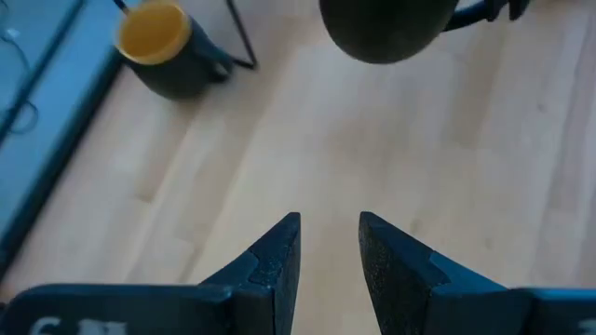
<question>Is the mug at <177, 60> less than 5.3 inches from where the fingers end? Write 1 for yes and 0 for no.</question>
<answer>0</answer>
